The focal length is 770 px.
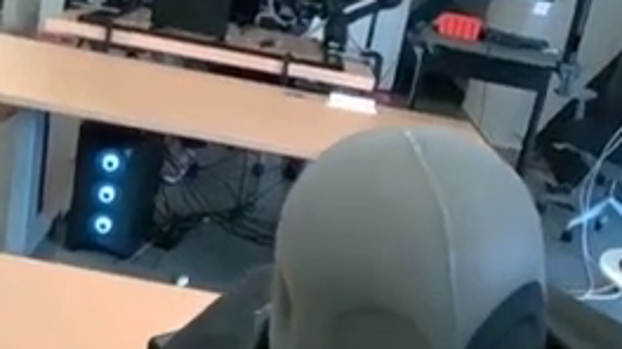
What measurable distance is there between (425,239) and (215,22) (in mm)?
2803

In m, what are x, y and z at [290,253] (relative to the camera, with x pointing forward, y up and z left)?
(0.081, -0.008, 0.002)

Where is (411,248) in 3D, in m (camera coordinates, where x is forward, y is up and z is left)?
(0.074, -0.007, -0.010)

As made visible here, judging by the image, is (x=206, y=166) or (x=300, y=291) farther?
(x=206, y=166)

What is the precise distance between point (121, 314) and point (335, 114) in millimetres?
1525

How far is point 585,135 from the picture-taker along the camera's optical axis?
3.847 m

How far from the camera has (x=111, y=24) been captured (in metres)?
2.709

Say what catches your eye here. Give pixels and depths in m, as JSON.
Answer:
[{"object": "grey rounded handle", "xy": [411, 303], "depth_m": 0.073}]

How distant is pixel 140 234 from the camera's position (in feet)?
8.912

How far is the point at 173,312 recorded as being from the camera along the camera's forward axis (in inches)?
44.95

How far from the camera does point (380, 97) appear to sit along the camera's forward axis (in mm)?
2887

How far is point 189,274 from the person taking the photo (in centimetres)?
266.0

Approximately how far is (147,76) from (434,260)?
250.5 centimetres

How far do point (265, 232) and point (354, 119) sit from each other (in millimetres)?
739

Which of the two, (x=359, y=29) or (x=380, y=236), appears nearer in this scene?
(x=380, y=236)

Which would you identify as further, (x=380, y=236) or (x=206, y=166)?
(x=206, y=166)

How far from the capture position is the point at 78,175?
2.629m

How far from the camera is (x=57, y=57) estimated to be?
2.506 m
